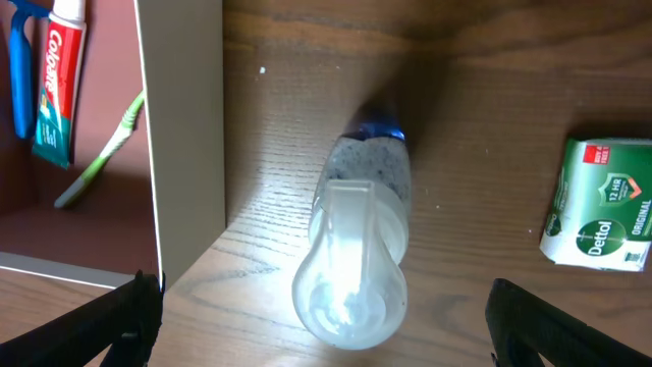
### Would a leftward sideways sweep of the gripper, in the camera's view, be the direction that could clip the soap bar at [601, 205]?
no

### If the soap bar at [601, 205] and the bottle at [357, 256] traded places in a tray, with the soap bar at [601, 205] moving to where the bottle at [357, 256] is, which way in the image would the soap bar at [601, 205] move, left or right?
left

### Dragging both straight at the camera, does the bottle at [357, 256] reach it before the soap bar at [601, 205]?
yes

